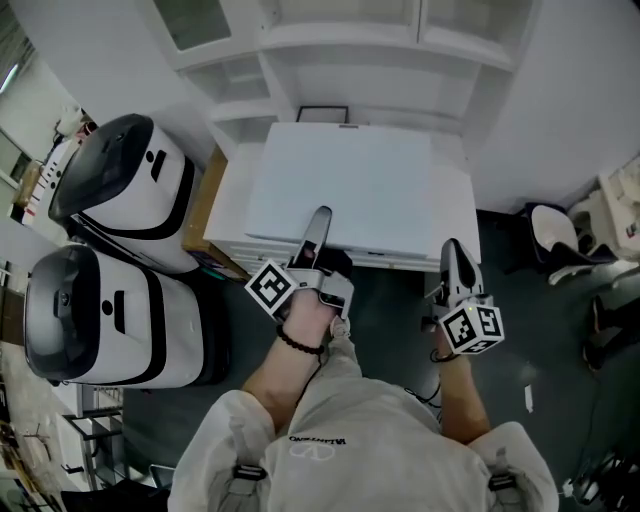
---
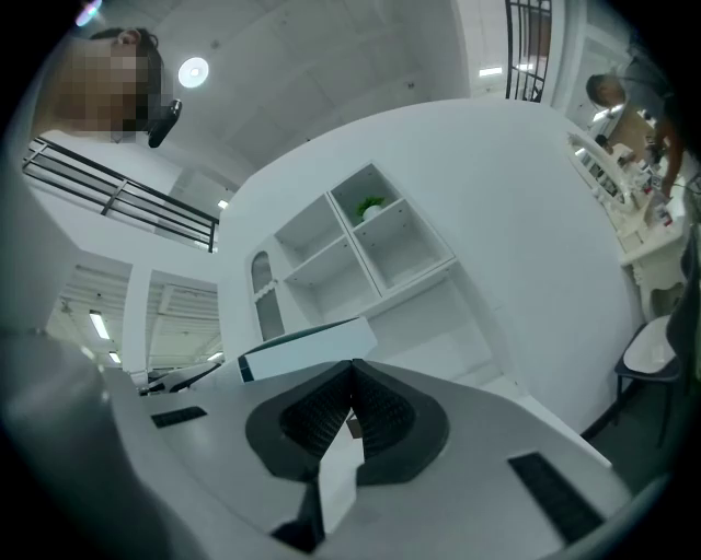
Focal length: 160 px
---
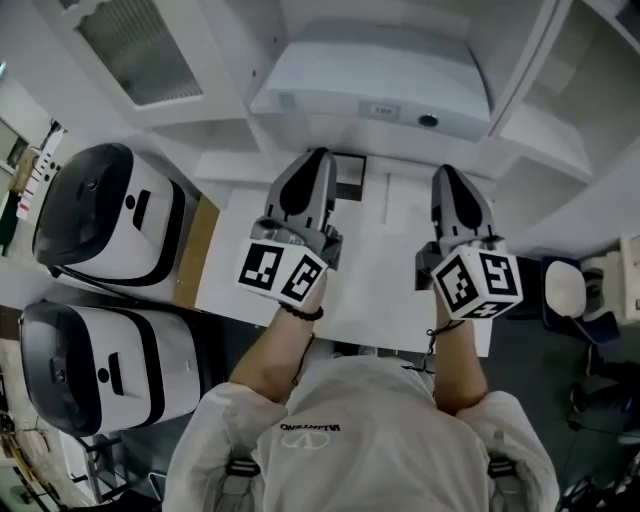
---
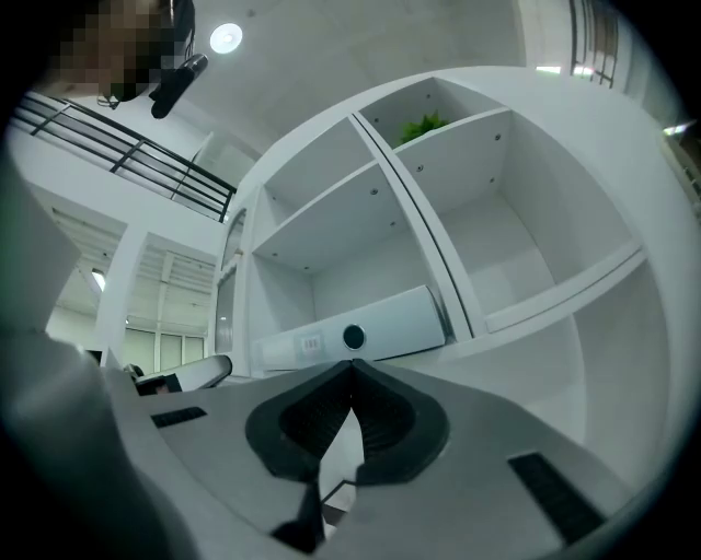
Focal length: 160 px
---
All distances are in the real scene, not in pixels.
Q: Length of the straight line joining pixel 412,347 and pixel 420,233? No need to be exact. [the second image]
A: ~54 cm
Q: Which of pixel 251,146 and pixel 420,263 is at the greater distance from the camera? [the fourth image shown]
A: Pixel 251,146
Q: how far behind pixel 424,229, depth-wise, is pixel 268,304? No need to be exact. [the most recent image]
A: ~22 cm
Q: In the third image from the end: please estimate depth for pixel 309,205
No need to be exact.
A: ~84 cm
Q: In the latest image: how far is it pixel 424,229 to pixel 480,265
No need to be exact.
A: ~26 cm
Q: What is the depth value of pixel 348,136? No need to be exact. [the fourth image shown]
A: ~44 cm
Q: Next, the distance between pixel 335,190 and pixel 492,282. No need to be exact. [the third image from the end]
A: ~87 cm
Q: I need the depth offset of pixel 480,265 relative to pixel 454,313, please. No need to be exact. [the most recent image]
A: ~18 cm
